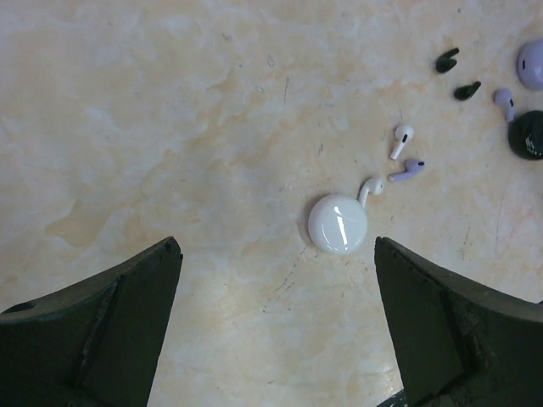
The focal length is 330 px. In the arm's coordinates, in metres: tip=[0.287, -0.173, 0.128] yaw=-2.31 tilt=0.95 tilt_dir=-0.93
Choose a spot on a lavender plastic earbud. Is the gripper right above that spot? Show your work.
Lavender plastic earbud: at (413, 165)
Going straight down, the gripper lands at: (244, 236)
Offset right in the picture ≈ 0.146 m
Offset up in the picture ≈ 0.059 m
Picture right, in the arm's axes = (cos(yaw), sin(yaw)) = (cos(-2.31), sin(-2.31)) = (-0.674, -0.739)
Picture up, in the arm's axes = (-sin(yaw), cos(yaw)) = (0.739, -0.674)
Move = offset right × picture right + offset up × picture up = 0.146 × (-0.674, -0.739) + 0.059 × (0.739, -0.674) = (-0.055, -0.148) m
Goal = tip + move = (0.287, -0.173) + (-0.055, -0.148) = (0.232, -0.321) m
Distance to move = √((-0.055)² + (-0.148)²) = 0.158 m
Lined up (within 0.02 m)? 0.158 ≥ 0.02, so no
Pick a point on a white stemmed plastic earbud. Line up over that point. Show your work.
White stemmed plastic earbud: at (374, 186)
Going straight down, the gripper lands at: (244, 236)
Offset right in the picture ≈ 0.109 m
Offset up in the picture ≈ 0.041 m
Picture right, in the arm's axes = (cos(yaw), sin(yaw)) = (cos(-2.31), sin(-2.31)) = (-0.674, -0.739)
Picture up, in the arm's axes = (-sin(yaw), cos(yaw)) = (0.739, -0.674)
Move = offset right × picture right + offset up × picture up = 0.109 × (-0.674, -0.739) + 0.041 × (0.739, -0.674) = (-0.043, -0.108) m
Goal = tip + move = (0.287, -0.173) + (-0.043, -0.108) = (0.244, -0.281) m
Distance to move = √((-0.043)² + (-0.108)²) = 0.116 m
Lined up already (within 0.02 m)? 0.116 ≥ 0.02, so no
